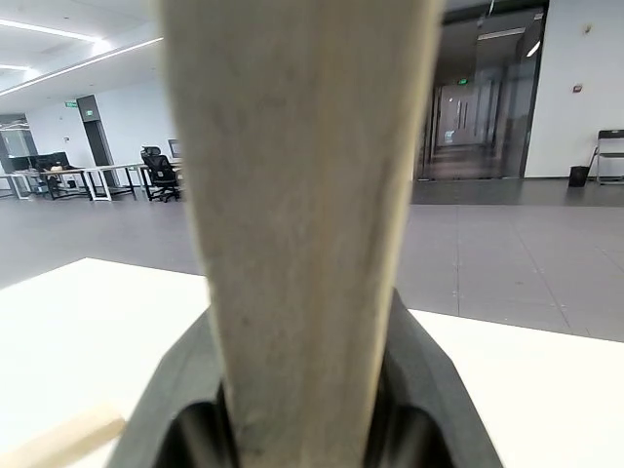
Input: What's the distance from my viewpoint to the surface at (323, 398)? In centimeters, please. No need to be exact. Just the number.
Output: 6
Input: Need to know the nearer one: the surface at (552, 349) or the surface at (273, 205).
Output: surface at (273, 205)
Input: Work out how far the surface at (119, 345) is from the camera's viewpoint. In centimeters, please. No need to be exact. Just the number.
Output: 40
